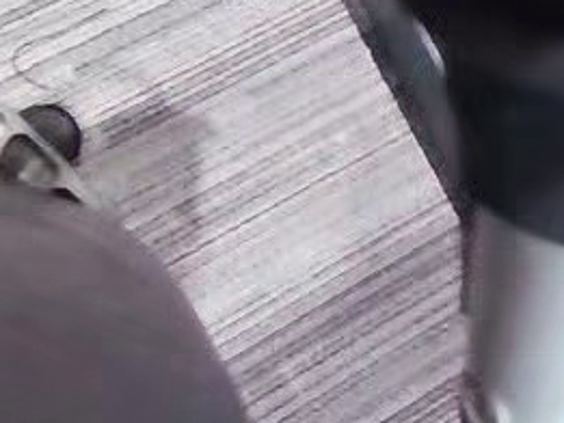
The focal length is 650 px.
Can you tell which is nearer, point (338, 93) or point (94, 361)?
point (94, 361)

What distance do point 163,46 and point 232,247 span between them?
0.185 m

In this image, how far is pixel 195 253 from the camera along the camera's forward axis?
56.4cm

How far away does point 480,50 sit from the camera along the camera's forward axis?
66 millimetres

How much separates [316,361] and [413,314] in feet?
0.312

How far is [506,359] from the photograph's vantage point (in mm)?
91

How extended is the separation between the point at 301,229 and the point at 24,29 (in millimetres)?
294

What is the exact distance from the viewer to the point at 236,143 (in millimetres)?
568

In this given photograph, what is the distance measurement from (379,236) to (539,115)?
526 millimetres

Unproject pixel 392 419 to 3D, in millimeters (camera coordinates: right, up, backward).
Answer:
(93, -175, -591)

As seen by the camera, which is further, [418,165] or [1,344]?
[418,165]

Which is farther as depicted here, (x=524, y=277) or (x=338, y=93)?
(x=338, y=93)

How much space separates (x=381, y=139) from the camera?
0.588 m

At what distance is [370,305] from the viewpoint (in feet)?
1.926

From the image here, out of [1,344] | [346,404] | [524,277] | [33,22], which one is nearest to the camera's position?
[524,277]

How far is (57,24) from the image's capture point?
0.542 meters

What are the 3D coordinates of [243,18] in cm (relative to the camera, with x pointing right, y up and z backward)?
(-3.5, 17.4, -56.8)

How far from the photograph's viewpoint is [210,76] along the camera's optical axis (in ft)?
1.850

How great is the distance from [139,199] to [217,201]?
0.217 ft

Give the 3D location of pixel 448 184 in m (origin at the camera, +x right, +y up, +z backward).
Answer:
(0.148, 0.026, -0.589)

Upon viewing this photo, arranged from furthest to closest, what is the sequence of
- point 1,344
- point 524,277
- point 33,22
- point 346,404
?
point 346,404 > point 33,22 > point 1,344 > point 524,277

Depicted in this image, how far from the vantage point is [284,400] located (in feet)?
1.889

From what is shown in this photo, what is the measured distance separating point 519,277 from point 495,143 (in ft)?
0.063
